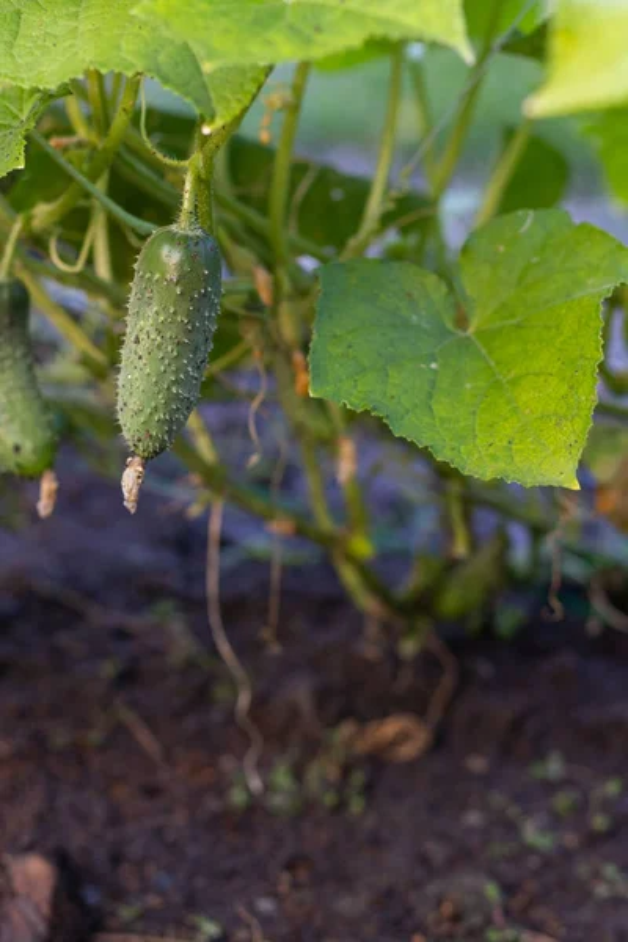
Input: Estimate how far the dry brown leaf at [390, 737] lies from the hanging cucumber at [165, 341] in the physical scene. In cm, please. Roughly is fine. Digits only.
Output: 43
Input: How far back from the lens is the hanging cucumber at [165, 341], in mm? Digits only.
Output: 594
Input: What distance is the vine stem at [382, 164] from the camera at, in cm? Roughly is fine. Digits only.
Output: 81
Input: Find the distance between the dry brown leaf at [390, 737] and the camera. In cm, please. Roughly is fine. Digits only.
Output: 97
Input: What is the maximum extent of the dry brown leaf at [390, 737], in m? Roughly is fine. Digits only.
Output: 0.05
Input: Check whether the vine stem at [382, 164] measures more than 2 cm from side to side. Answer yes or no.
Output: no
